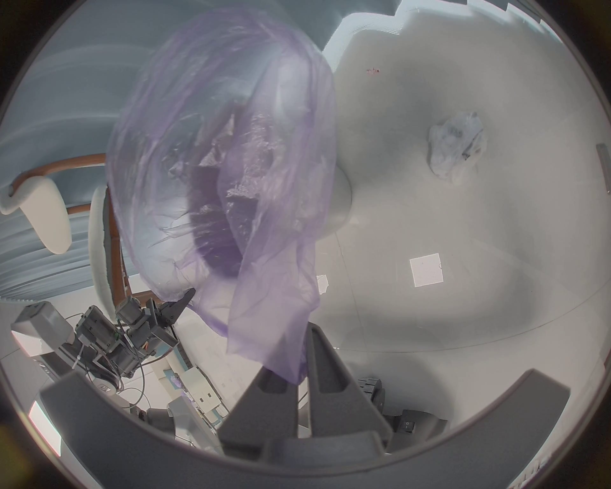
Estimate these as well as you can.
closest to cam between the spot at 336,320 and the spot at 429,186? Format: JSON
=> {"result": "spot at 429,186"}
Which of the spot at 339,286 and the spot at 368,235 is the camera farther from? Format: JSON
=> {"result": "spot at 339,286"}
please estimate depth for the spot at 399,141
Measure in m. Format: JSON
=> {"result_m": 0.260}
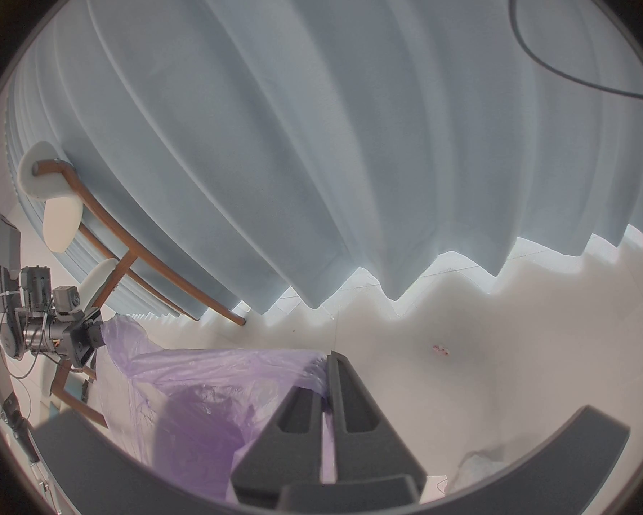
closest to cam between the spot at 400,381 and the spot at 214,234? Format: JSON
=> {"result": "spot at 400,381"}
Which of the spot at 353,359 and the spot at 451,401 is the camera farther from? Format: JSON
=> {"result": "spot at 353,359"}
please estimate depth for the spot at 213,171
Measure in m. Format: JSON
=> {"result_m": 0.228}
